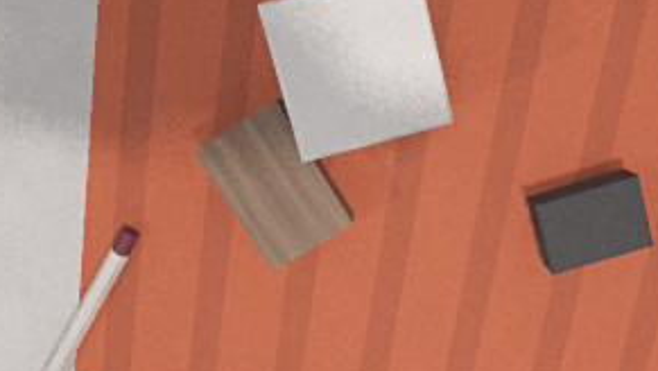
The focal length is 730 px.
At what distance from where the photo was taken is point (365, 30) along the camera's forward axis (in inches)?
9.94

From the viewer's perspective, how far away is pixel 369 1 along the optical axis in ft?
0.82

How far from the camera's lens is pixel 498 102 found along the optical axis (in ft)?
1.01

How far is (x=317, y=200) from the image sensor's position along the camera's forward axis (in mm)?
296

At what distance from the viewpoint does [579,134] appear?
0.31 m

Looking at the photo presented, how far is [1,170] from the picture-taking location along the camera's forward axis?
0.33 m

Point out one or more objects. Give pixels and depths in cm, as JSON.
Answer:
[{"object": "block", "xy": [274, 186], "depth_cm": 29.6}, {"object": "cube", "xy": [358, 62], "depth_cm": 25.4}, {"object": "pencil", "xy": [80, 324], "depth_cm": 32.6}]
